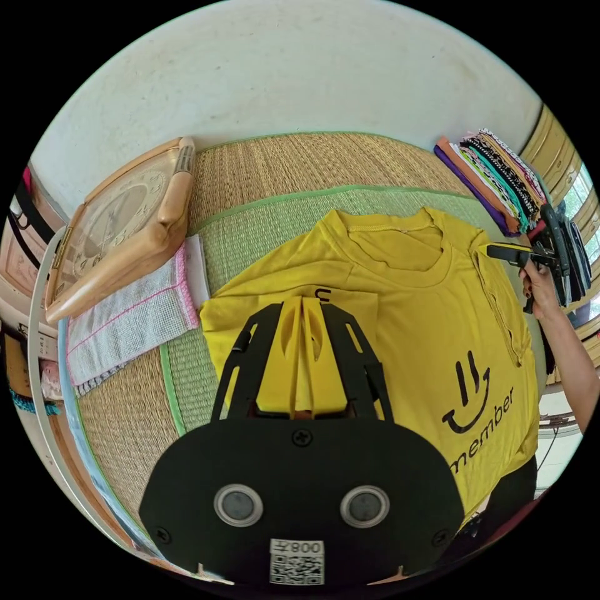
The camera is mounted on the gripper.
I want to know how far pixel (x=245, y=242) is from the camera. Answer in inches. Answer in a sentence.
The depth is 11.2 inches.
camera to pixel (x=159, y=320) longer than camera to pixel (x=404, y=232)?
No
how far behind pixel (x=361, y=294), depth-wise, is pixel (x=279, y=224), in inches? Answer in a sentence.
It's 1.6 inches deeper.
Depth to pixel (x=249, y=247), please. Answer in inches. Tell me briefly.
Close to 11.1 inches.
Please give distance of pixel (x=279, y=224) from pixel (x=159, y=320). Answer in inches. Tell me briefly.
Estimated: 10.1 inches.
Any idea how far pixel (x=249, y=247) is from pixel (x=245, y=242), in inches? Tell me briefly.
Best guess: 0.5 inches.
